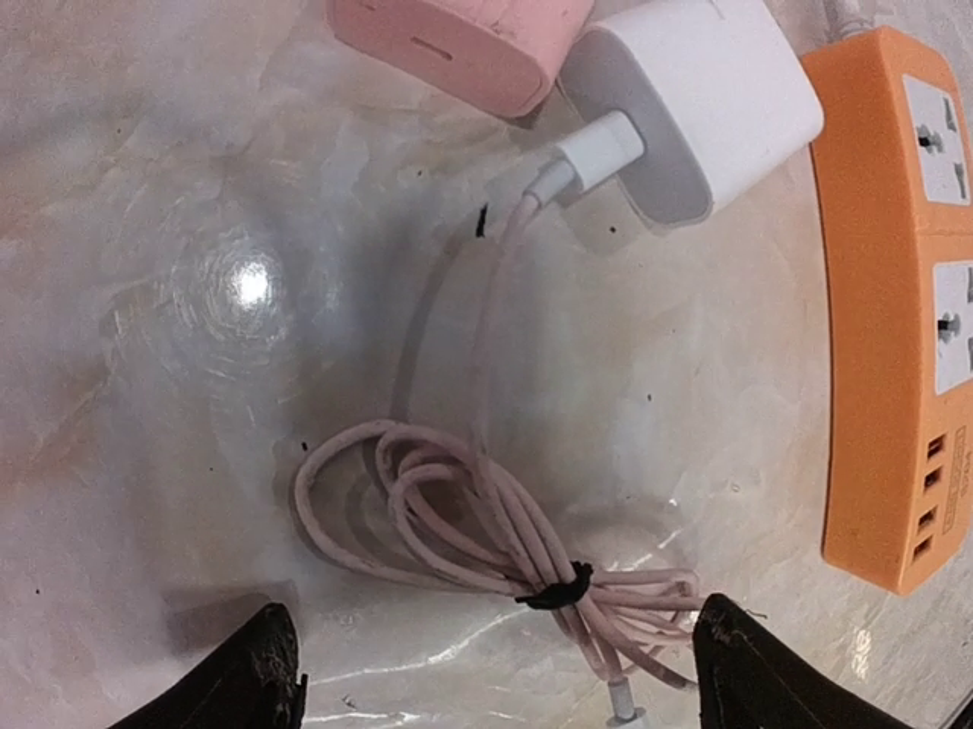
(1) Which direction, left or right, in the camera's frame, would you tell someone to slide the orange power strip at pixel (893, 145) so it sits level with the gripper side to side? Return JSON.
Solution: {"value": "left"}
(2) If something were placed exactly halfway between the pink charger at pixel (494, 53) and the orange power strip at pixel (893, 145), would it appear to the left of the pink charger at pixel (494, 53)? Return JSON.
Solution: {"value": "no"}
(3) Turn the photo upside down with a half-turn. Is the pink charger at pixel (494, 53) then to the left or right of the white charger at pixel (704, 76)? Return JSON.
Solution: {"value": "right"}
